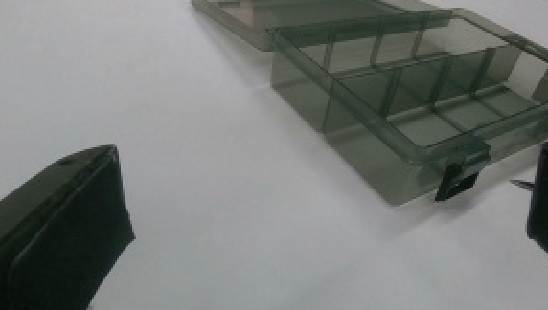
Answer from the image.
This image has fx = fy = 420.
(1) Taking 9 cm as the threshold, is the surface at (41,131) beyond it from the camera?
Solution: yes
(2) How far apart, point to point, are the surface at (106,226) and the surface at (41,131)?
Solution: ~17.4 cm
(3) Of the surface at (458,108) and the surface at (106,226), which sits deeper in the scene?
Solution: The surface at (458,108) sits farther back.
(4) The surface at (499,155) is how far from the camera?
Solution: The depth is 24.6 cm.
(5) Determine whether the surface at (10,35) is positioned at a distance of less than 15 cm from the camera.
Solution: no
